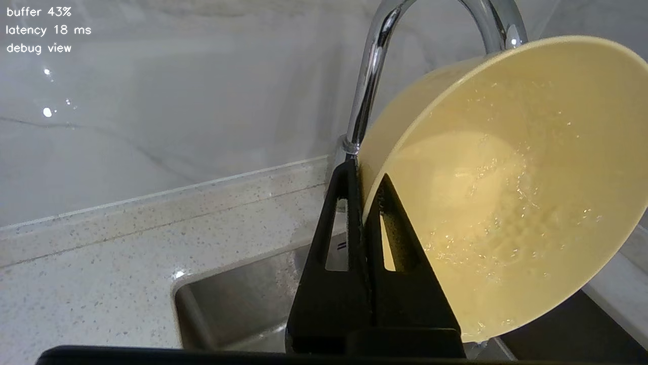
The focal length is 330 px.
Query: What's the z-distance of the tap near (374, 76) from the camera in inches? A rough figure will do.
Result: about 16 inches
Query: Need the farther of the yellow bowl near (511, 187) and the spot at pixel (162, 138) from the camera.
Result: the spot at pixel (162, 138)
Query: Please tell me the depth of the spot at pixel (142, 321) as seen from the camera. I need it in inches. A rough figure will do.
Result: about 15 inches
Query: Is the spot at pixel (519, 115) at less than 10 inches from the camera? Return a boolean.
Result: true
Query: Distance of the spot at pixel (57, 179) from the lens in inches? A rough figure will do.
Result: about 16 inches
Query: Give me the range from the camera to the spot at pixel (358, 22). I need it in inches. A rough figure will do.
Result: about 17 inches
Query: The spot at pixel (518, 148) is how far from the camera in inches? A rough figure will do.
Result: about 7 inches
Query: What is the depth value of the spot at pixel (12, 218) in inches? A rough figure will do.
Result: about 16 inches
